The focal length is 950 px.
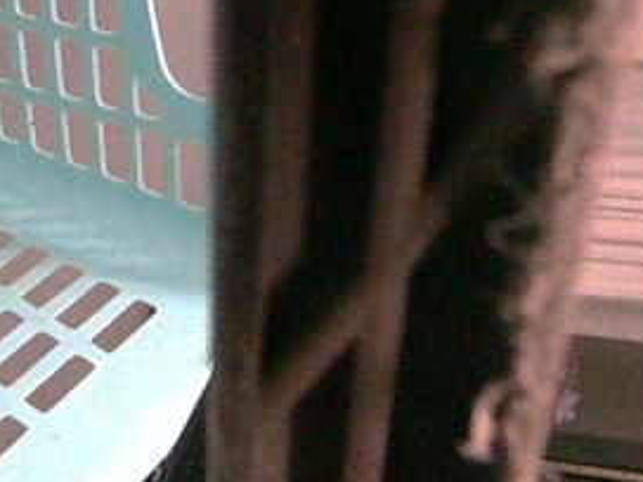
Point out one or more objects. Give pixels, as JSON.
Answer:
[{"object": "handle", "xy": [414, 150]}]

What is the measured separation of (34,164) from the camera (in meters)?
0.333

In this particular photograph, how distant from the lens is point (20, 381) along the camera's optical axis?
270 millimetres

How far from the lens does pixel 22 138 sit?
1.087 ft

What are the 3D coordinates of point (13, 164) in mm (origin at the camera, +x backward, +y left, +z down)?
(-335, 113, -28)

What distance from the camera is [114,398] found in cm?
26.7

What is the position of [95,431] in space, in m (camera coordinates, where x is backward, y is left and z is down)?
(-0.259, 0.062, 0.052)

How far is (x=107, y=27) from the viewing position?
0.300 m

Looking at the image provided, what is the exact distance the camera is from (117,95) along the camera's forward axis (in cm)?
30.6

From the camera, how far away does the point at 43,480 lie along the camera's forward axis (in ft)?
0.813

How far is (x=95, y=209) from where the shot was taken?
0.322 meters
